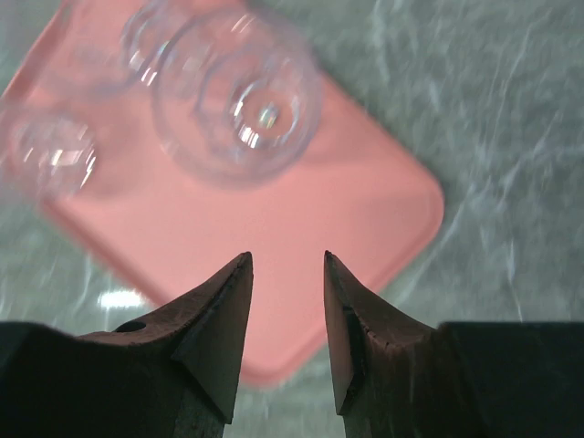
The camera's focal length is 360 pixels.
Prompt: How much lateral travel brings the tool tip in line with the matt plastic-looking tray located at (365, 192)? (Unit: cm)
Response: 5.3 right

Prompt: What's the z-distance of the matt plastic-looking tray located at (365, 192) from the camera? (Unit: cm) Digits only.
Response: 26.3

